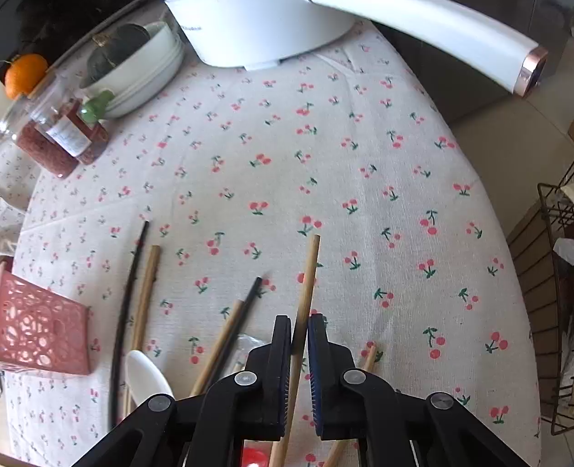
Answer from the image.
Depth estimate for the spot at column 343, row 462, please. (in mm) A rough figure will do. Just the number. 118
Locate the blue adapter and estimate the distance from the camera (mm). not in this picture
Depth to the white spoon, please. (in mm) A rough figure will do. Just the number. 155
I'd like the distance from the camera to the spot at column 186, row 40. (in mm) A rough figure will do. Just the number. 346
